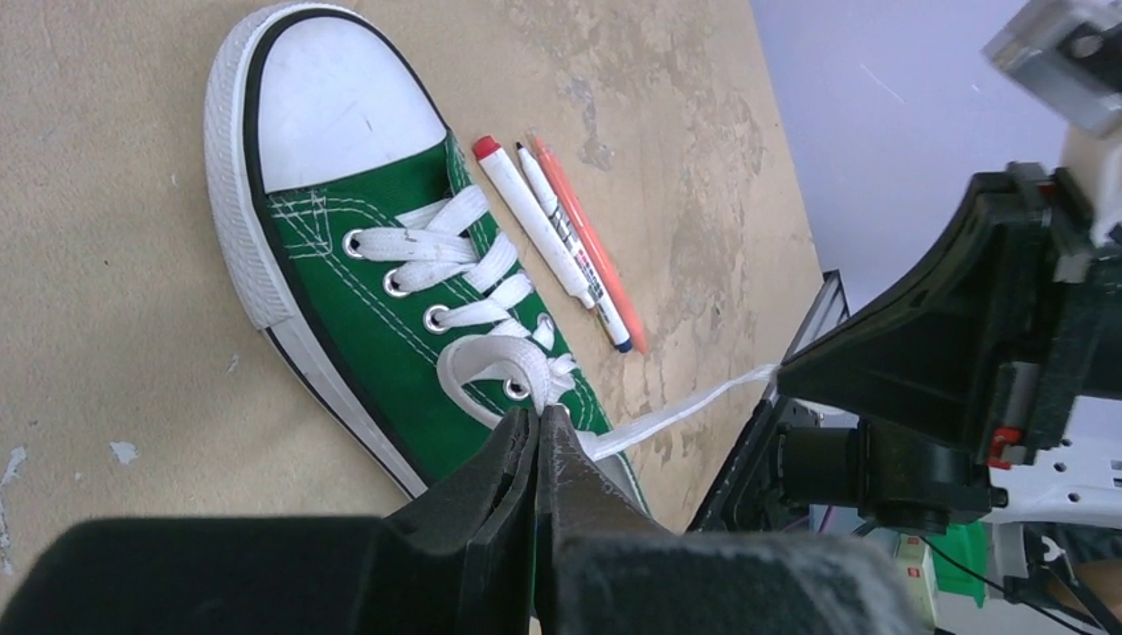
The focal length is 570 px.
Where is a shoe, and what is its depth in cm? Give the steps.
Location: (390, 300)
Edge pixels: (252, 319), (482, 194)
Size in pixels = sqrt((482 - 252)^2 + (319 - 194)^2) = 262 px
Actual size ≈ 8.3 cm
Distance from the camera = focal length * actual size / size in pixels = 570 * 8.3 / 262 = 18.1 cm
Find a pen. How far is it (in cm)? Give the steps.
Location: (605, 311)
Edge pixels: (519, 144), (626, 350)
Size in pixels = sqrt((626 - 519)^2 + (350 - 144)^2) = 232 px
Actual size ≈ 12.8 cm
Distance from the camera = focal length * actual size / size in pixels = 570 * 12.8 / 232 = 31.4 cm
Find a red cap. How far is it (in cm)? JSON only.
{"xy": [484, 148], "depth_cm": 26.2}
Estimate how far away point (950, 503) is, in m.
0.364
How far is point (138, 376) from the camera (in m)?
0.161
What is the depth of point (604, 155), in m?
0.347
